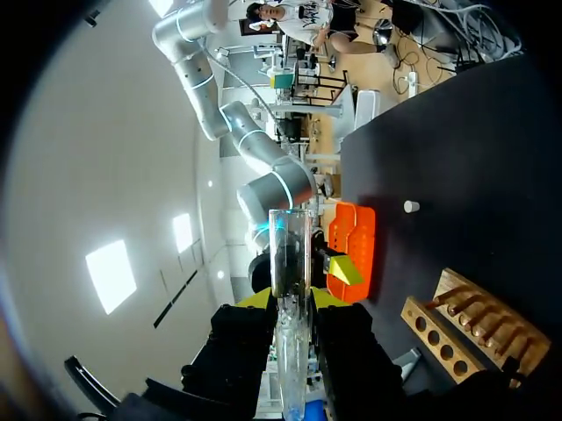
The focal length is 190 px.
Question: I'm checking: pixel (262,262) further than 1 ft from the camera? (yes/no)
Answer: No.

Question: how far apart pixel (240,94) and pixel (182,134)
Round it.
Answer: 10 ft.

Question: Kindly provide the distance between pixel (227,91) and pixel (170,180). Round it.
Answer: 14 ft.

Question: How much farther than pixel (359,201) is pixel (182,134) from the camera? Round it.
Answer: 7 ft.

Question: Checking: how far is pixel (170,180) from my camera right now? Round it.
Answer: 8 ft.

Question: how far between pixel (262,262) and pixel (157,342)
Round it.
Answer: 8 ft.

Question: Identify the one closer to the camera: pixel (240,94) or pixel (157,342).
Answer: Pixel (157,342).

